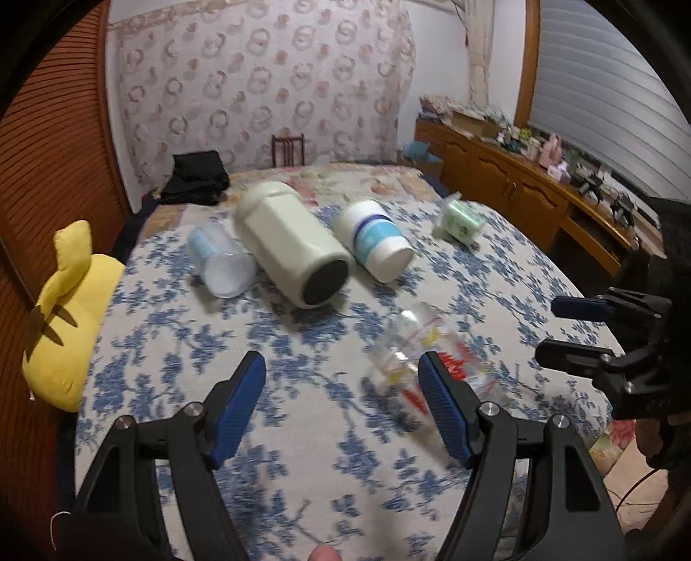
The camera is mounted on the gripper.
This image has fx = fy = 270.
point (x=546, y=168) camera distance = 110.6 centimetres
real distance point (x=372, y=367) to point (x=200, y=415) = 16.6 centimetres
depth to point (x=430, y=447) = 16.4 centimetres
point (x=341, y=333) to point (x=200, y=415) depth separation = 17.2 centimetres
direct distance point (x=409, y=89)–point (x=430, y=447) = 230.4 centimetres
point (x=509, y=144) z distance from camera = 135.7 centimetres
